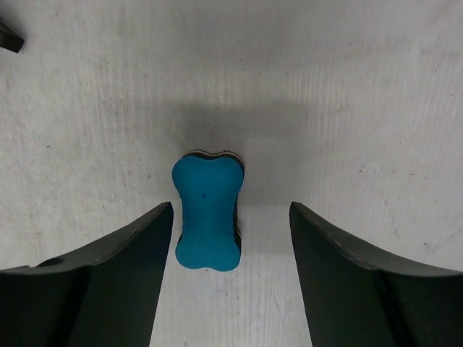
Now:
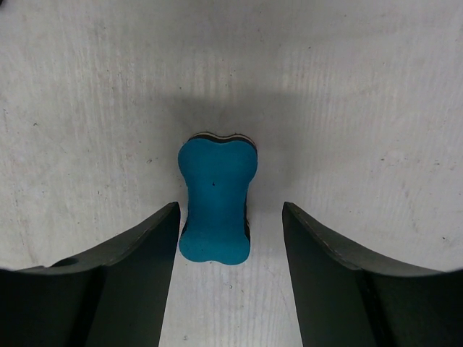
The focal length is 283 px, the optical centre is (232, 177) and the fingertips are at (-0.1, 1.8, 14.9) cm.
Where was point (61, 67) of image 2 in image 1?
[71, 97]
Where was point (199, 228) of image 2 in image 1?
[193, 237]
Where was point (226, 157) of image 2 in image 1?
[214, 172]
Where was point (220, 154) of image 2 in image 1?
[209, 169]
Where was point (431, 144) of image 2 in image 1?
[404, 156]
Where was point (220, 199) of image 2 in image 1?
[211, 210]
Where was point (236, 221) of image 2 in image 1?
[226, 230]
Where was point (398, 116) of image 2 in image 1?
[372, 131]
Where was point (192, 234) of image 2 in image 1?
[187, 243]
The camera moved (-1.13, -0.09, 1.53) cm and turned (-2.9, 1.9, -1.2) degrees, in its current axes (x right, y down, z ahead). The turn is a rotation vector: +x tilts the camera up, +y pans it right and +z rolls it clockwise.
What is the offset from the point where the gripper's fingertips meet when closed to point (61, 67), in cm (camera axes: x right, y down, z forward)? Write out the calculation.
In image 1: (71, 97)
Lens distortion: small
Corrected for the turn = (71, 97) rotated by (2.9, -1.9, 1.2) degrees = (57, 76)
Shift in y = 76 - 67 = 9 px, too small to triangulate
Estimated depth ≈ 14.3 cm
Right of the camera = (x - centre x) · depth / focal length = (61 - 232) · 14.3 / 283 = -8.6 cm
Down from the camera = (y - centre y) · depth / focal length = (67 - 177) · 14.3 / 283 = -5.6 cm
Offset = (right, down, depth) - fingertips = (-8.6, -5.6, 14.3) - (-0.1, 1.8, 14.9) = (-8.5, -7.4, -0.6) cm
Between the fingers? no
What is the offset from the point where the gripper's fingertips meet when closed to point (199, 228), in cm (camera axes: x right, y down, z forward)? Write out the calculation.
In image 1: (193, 237)
Lens distortion: small
Corrected for the turn = (193, 237) rotated by (2.9, -1.9, 1.2) degrees = (183, 222)
Shift in x = 183 - 199 = -16 px
Pixels from centre = 183 - 232 = -49 px
Depth = (focal length · move right - pixels from centre · move ahead) / shift = (283 · (-1.13) - (-49) · 1.53) / (-16) = (-319.79 - (-74.97)) / (-16) = -244.82 / (-16) = 15.3 cm
Right of the camera = (x - centre x) · depth / focal length = (199 - 232) · 15.3 / 283 = -1.8 cm
Down from the camera = (y - centre y) · depth / focal length = (228 - 177) · 15.3 / 283 = 2.8 cm
Offset = (right, down, depth) - fingertips = (-1.8, 2.8, 15.3) - (-0.1, 1.8, 14.9) = (-1.7, 1.0, 0.4) cm
Between the fingers? yes
